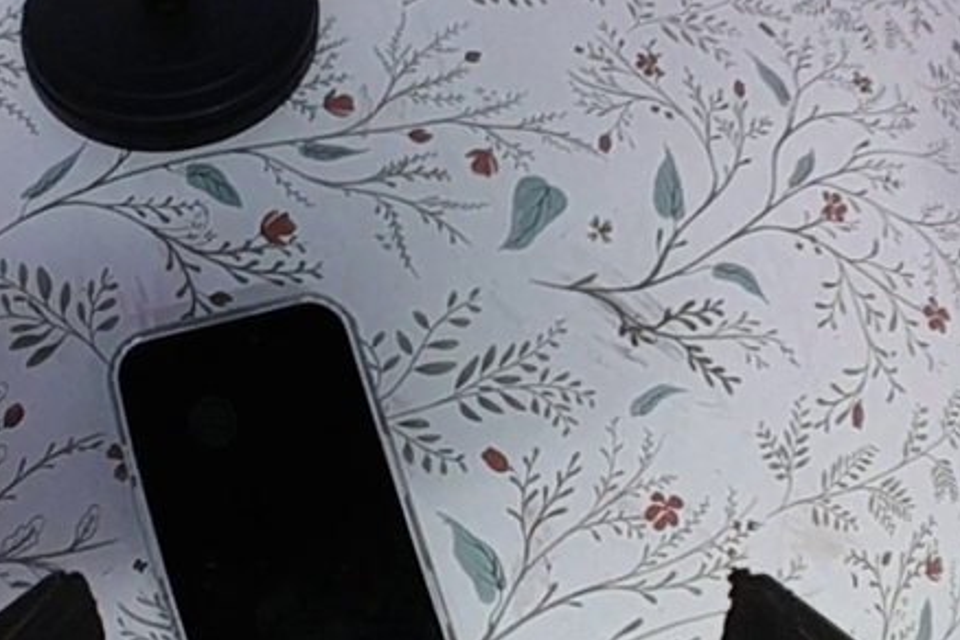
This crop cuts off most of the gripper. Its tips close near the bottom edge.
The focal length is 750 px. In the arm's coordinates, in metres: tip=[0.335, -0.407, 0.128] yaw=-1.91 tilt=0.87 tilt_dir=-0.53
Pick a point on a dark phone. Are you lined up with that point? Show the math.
Dark phone: pixel (307, 610)
Spot straight below the gripper: (321, 588)
Gap right in the image ≈ -0.003 m
Gap up in the image ≈ -0.006 m
Image right, in the arm's axes = (cos(yaw), sin(yaw)) = (cos(-1.91), sin(-1.91)) = (-0.333, -0.943)
Image up, in the arm's axes = (-sin(yaw), cos(yaw)) = (0.943, -0.333)
Move = gap right * image right + gap up * image up = -0.003 * (-0.333, -0.943) + (-0.006) * (0.943, -0.333) = (-0.005, 0.005) m
New position = tip + move = (0.335, -0.407) + (-0.005, 0.005) = (0.330, -0.402) m
Length of the move = sqrt((-0.005)^2 + 0.005^2) = 0.007 m
Lined up (within 0.02 m)? 0.007 < 0.02, so yes
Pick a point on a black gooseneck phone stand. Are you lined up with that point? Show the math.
Black gooseneck phone stand: pixel (172, 16)
Spot straight below the gripper: (321, 588)
Gap right in the image ≈ -0.060 m
Gap up in the image ≈ 0.182 m
Image right, in the arm's axes = (cos(yaw), sin(yaw)) = (cos(-1.91), sin(-1.91)) = (-0.333, -0.943)
Image up, in the arm's axes = (-sin(yaw), cos(yaw)) = (0.943, -0.333)
Move = gap right * image right + gap up * image up = -0.060 * (-0.333, -0.943) + 0.182 * (0.943, -0.333) = (0.192, -0.004) m
New position = tip + move = (0.335, -0.407) + (0.192, -0.004) = (0.527, -0.411) m
Length of the move = sqrt(0.192^2 + (-0.004)^2) = 0.192 m
Lined up (within 0.02 m)? 0.192 >= 0.02, so no
